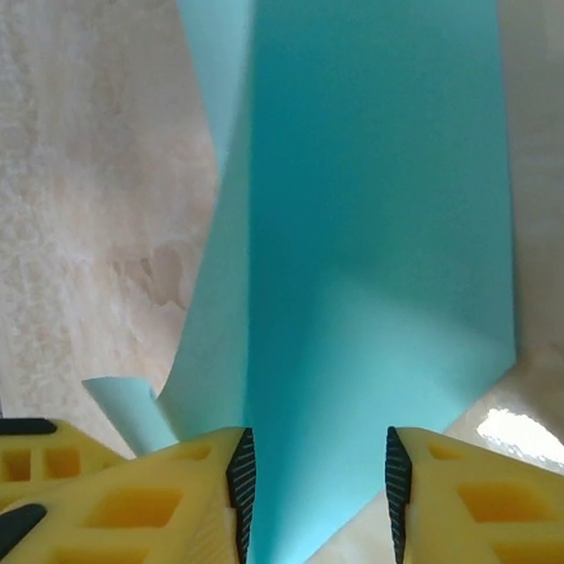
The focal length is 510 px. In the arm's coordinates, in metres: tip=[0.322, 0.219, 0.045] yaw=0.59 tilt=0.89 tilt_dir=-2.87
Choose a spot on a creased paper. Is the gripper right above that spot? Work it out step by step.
Creased paper: at (370, 204)
Where the gripper would land: (429, 399)
Gap right in the image ≈ -0.018 m
Gap up in the image ≈ 0.042 m
Image right, in the arm's axes = (cos(yaw), sin(yaw)) = (cos(0.59), sin(0.59)) = (0.831, 0.556)
Image up, in the arm's axes = (-sin(yaw), cos(yaw)) = (-0.556, 0.831)
Move = gap right · image right + gap up · image up = -0.018 · (0.831, 0.556) + 0.042 · (-0.556, 0.831) = (-0.038, 0.025) m
Target = tip + move = (0.322, 0.219) + (-0.038, 0.025) = (0.284, 0.244) m
Length of the move = √((-0.038)² + 0.025²) = 0.045 m
Lined up (within 0.02 m)? 0.045 ≥ 0.02, so no
